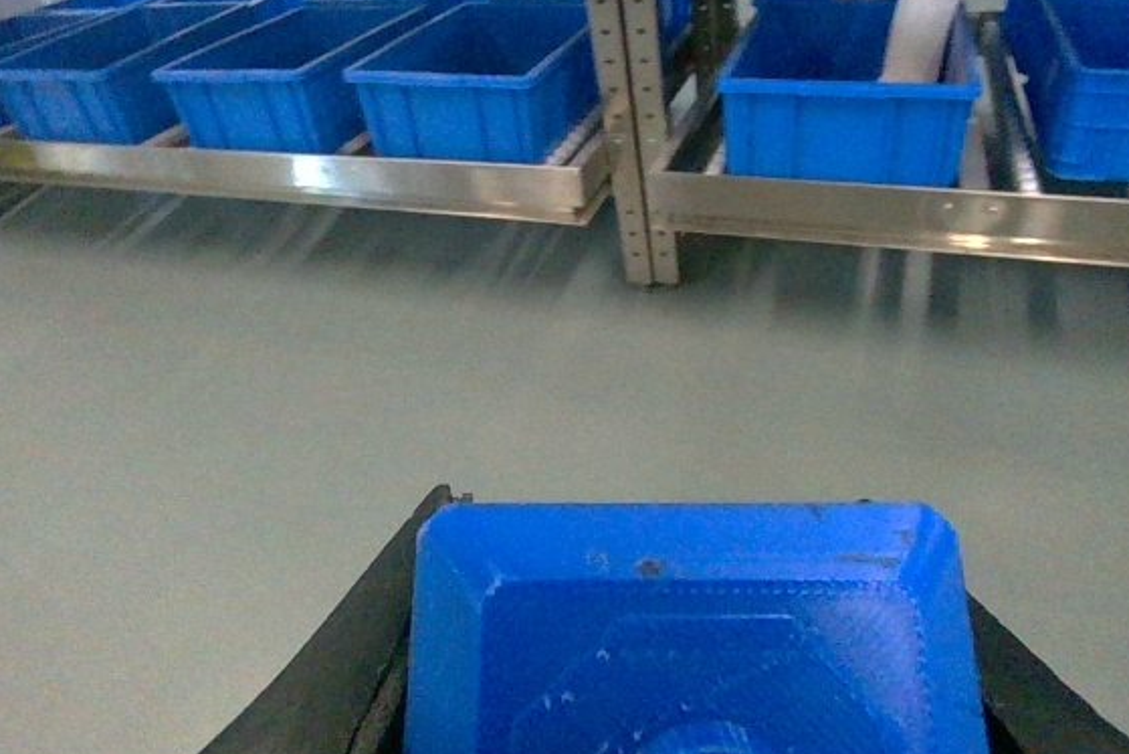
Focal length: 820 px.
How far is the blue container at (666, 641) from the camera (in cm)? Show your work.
Physical span ≈ 4.6 cm
Endpoints: (413, 641), (970, 641)
Apparent span = 970 - 413 = 557 px
Depth = focal length × physical span / apparent span = 820 × 4.6 / 557 = 6.8 cm
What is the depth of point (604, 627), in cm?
6.3
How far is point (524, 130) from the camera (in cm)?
135.5
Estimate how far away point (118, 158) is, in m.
1.72
